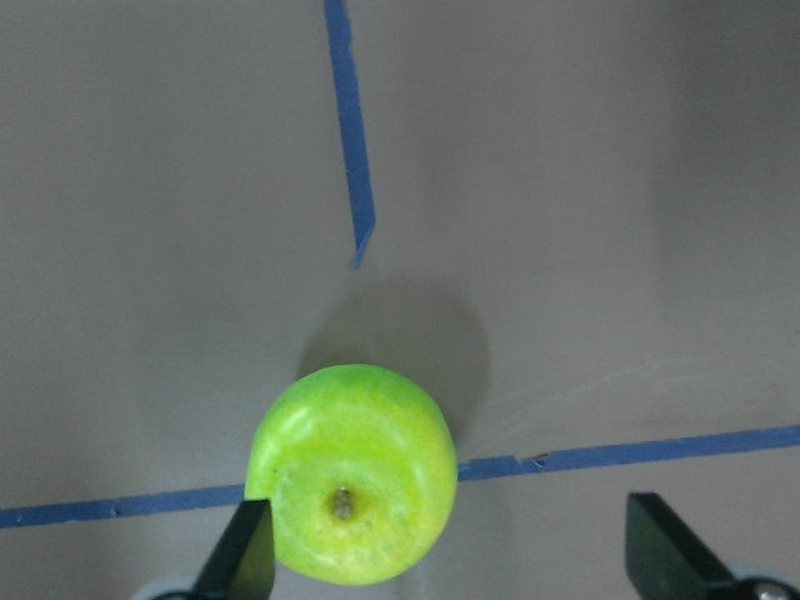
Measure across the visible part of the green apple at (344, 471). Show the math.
Real span ≈ 7.7 cm
Edge pixels: (251, 453), (454, 494)
Span in pixels = √((454 − 251)² + (494 − 453)²) = 207 px
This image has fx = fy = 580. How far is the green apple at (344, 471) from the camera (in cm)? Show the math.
Distance from the camera = focal length × real span / span in pixels = 580 × 7.7 / 207 = 21.6 cm
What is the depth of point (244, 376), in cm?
26.5
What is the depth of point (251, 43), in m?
0.241
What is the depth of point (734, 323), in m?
0.252
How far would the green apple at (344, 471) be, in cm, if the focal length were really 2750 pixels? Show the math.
Distance from the camera = focal length × real span / span in pixels = 2750 × 7.7 / 207 = 102.3 cm
